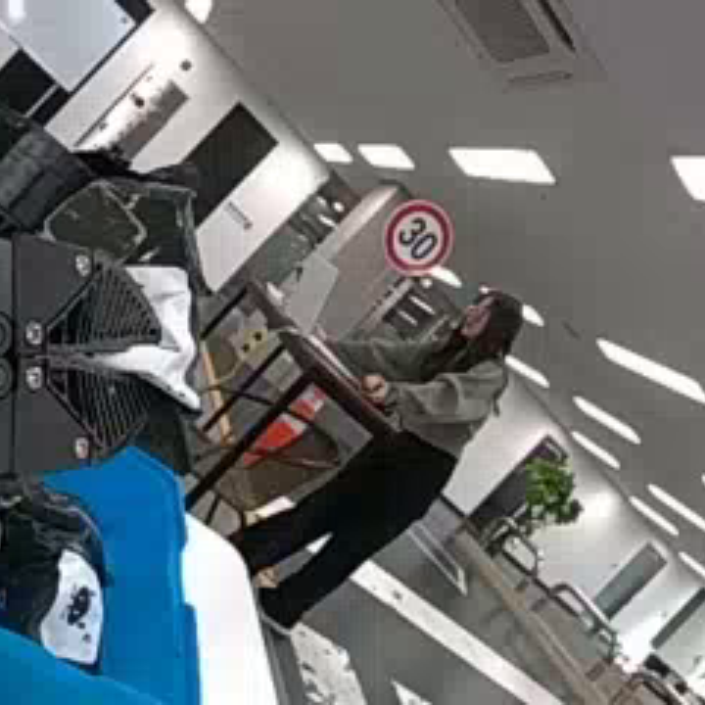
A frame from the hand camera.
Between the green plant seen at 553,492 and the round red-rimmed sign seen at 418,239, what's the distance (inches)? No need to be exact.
148 in

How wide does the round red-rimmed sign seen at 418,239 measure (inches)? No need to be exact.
18 in

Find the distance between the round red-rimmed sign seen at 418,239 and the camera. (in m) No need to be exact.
4.05 m

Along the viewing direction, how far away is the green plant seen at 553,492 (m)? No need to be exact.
6.62 m

